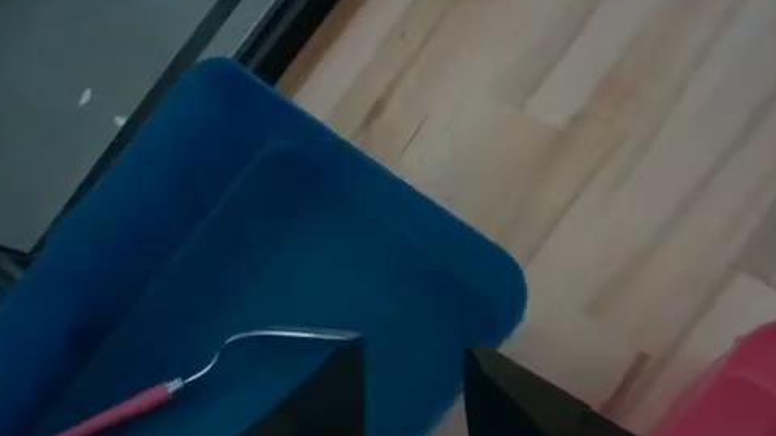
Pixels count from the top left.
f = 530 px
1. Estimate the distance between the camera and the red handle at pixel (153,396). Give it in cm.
26.2
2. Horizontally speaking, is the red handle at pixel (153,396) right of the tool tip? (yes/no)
no
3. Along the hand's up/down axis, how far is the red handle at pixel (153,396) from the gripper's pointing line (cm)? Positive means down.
+8.8
